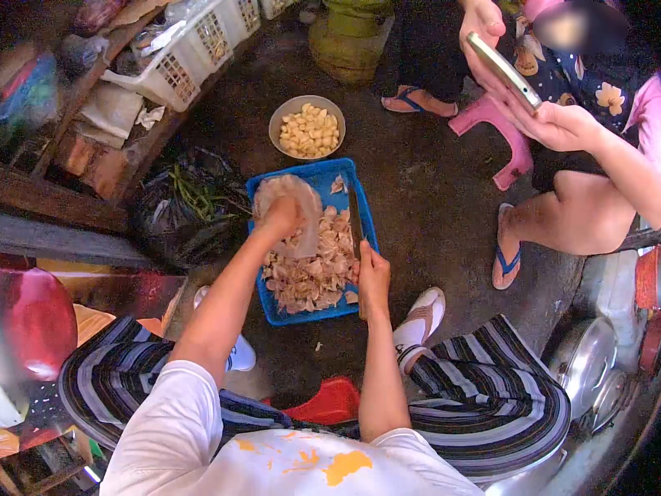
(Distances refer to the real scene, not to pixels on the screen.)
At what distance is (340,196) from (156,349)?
52.3cm

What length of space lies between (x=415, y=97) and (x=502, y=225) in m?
0.46

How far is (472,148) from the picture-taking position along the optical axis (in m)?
0.67

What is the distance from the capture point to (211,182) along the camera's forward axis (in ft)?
1.67

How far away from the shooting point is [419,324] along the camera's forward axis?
567mm

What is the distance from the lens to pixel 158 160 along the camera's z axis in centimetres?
42.8

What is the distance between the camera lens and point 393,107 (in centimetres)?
64.6

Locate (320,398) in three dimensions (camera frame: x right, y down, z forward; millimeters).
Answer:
(-15, 355, 524)

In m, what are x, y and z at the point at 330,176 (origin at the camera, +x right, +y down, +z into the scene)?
(0.002, -0.179, 0.624)

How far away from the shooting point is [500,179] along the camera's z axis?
65.7 centimetres

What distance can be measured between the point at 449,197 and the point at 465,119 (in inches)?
10.72

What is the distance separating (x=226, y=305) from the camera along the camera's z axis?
312 millimetres

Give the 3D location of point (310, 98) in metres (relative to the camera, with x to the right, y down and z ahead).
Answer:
(-0.045, -0.400, 0.596)

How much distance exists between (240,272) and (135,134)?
42.0 centimetres

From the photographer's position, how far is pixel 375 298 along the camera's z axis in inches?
16.46

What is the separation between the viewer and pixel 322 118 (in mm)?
600
